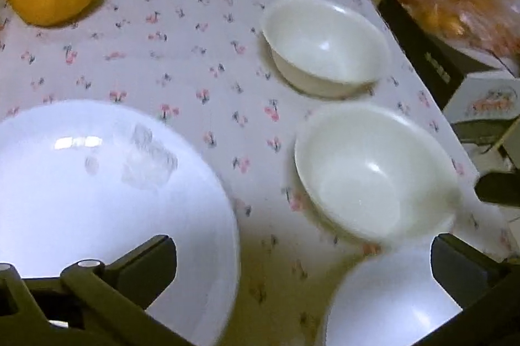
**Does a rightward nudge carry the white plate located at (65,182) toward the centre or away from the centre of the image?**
Toward the centre.

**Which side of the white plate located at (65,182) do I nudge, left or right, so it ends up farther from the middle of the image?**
Right.

